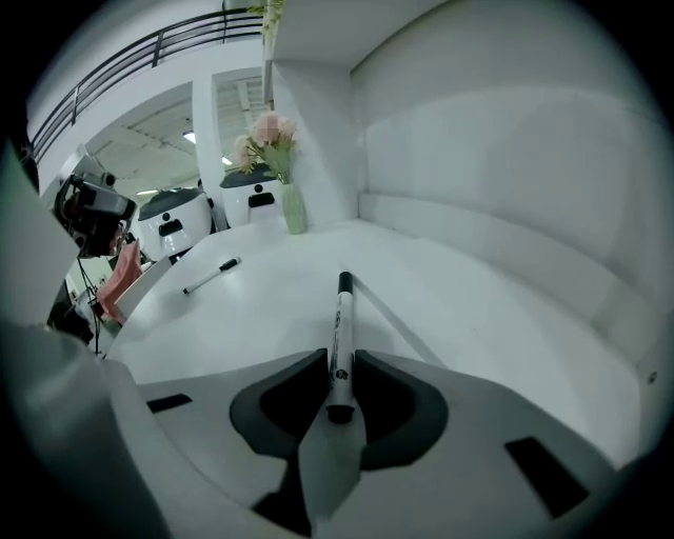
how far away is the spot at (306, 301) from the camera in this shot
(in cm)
Somewhere near 17.8cm.

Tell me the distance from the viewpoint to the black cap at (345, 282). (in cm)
That's 17.4cm.

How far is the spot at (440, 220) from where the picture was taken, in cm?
The spot at (440, 220) sits about 26.8cm away.

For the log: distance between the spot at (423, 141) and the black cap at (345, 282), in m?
Around 0.328m.

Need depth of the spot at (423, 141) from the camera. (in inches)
9.5in.

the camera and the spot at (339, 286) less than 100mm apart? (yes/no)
no

